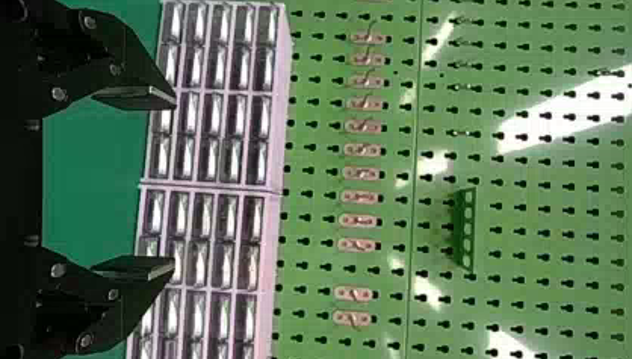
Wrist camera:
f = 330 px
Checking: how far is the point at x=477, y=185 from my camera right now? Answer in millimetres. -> It's 681 millimetres away.
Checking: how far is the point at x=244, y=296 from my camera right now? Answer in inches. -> The depth is 20.9 inches.
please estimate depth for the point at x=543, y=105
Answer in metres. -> Roughly 0.690 metres.
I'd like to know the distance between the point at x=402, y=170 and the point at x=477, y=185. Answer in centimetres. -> Just about 15.8 centimetres.
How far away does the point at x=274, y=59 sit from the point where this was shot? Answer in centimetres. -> It's about 55.8 centimetres away.
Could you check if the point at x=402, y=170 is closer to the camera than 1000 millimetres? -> yes
